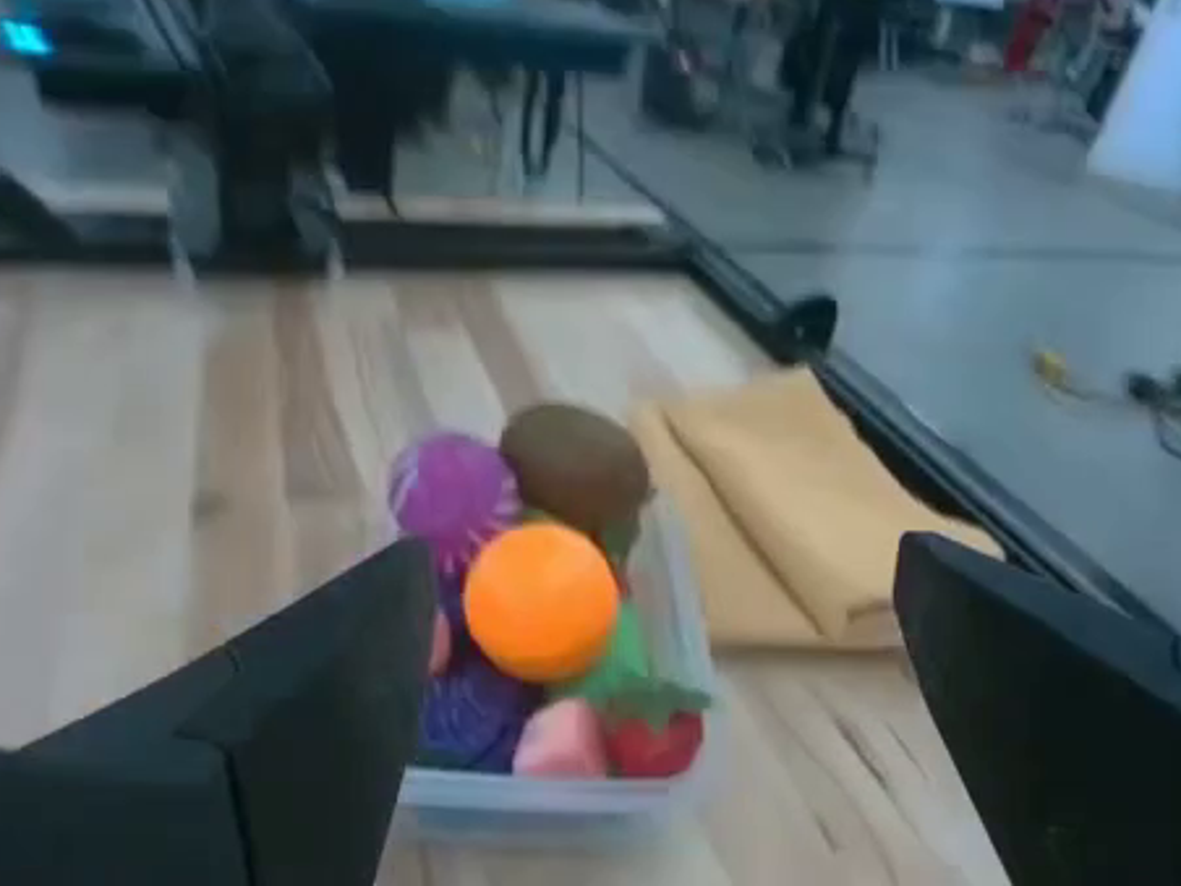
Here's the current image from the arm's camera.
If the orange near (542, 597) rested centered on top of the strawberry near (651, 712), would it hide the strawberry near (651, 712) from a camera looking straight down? yes
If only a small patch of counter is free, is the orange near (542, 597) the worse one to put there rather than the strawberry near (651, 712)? yes
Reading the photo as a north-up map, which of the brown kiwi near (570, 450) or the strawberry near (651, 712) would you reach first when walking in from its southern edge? the strawberry
